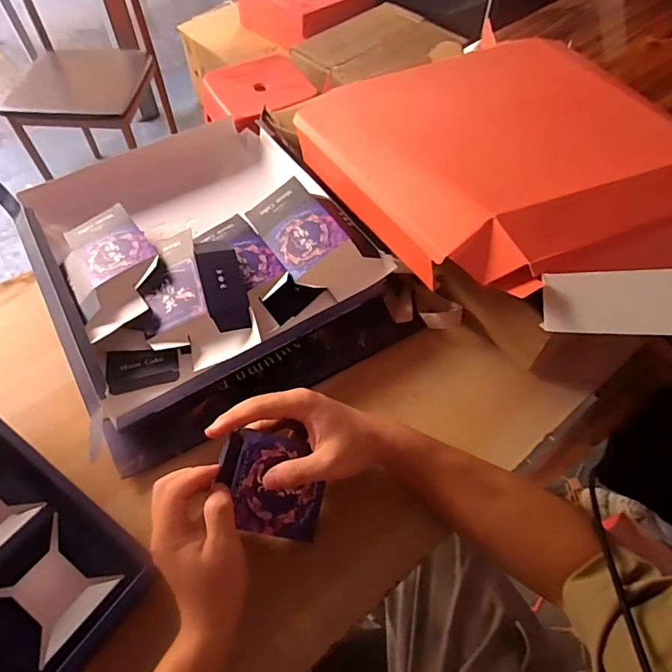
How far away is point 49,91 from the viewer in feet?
5.19

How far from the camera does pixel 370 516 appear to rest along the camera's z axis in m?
0.48

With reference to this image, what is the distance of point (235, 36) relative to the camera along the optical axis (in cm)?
192.9

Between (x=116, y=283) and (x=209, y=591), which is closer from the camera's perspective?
(x=209, y=591)

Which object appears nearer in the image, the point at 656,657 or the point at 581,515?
the point at 656,657

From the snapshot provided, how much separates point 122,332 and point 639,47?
1.21m

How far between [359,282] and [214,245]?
0.19m

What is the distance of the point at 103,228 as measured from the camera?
62.5 cm

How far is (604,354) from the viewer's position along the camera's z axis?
517mm

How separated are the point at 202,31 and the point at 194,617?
7.136 ft

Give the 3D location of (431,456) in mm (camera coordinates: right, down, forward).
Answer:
(85, 109, 449)

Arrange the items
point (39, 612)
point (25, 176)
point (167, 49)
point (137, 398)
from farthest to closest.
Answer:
point (167, 49) > point (25, 176) > point (137, 398) > point (39, 612)

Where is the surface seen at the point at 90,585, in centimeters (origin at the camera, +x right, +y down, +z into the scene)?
(-21.8, 22.2, 42.4)

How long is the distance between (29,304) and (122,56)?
4.809ft

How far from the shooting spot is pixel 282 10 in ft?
5.96

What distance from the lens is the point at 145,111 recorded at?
207.5cm

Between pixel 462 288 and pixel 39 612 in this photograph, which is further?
pixel 462 288

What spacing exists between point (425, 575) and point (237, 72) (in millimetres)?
1405

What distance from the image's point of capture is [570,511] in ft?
1.47

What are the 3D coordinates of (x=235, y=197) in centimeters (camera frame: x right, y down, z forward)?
(-15.0, -20.6, 72.5)

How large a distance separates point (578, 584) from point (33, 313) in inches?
26.53

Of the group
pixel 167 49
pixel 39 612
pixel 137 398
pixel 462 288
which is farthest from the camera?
pixel 167 49

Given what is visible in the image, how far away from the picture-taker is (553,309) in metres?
0.47
